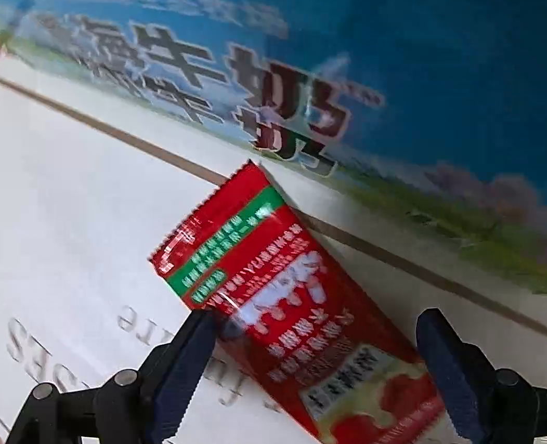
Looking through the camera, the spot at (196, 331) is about one hundred six millimetres away.
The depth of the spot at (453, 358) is seventy-seven millimetres.
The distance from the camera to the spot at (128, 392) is sixty-nine millimetres.
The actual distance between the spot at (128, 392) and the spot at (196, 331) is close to thirty-nine millimetres.
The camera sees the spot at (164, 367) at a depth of eighty-two millimetres.
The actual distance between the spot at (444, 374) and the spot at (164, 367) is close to eighty-six millimetres.
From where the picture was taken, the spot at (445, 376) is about eighty millimetres away.
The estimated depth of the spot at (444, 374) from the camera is eighty-two millimetres.
